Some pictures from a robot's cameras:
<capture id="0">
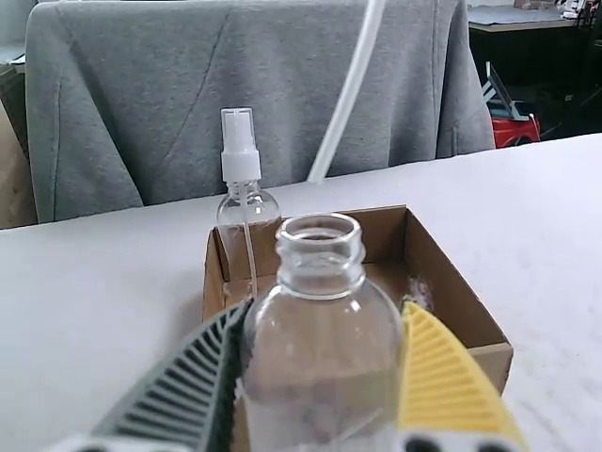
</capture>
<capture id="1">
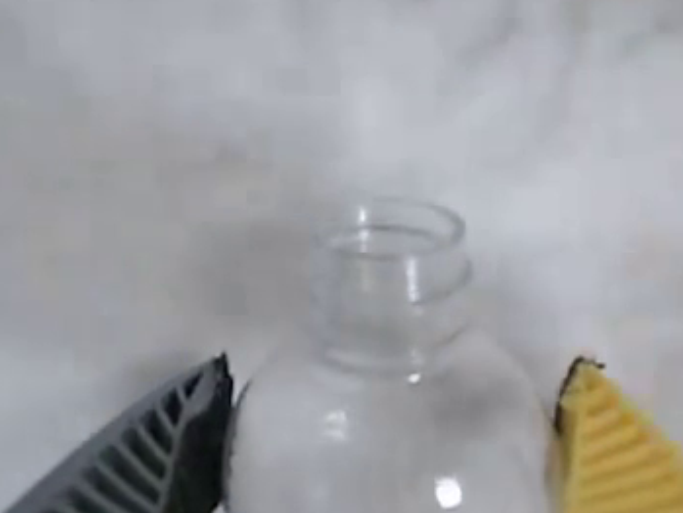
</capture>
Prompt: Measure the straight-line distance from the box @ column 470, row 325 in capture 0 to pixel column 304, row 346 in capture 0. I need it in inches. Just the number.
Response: 8.4

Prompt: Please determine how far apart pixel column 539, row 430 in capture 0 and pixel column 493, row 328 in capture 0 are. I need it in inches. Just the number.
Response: 2.5

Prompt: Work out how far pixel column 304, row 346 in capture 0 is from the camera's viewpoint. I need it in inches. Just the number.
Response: 3.8

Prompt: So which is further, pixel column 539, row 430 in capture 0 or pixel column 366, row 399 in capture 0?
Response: pixel column 539, row 430 in capture 0

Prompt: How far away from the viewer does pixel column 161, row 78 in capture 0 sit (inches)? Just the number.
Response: 17.9

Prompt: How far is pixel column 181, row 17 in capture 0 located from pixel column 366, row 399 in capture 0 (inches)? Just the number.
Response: 16.9

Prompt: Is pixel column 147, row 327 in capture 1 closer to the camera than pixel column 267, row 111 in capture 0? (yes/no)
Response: yes

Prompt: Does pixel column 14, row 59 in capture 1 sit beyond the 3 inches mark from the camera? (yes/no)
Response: yes

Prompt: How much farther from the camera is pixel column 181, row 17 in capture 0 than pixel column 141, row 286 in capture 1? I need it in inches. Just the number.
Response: 11.2

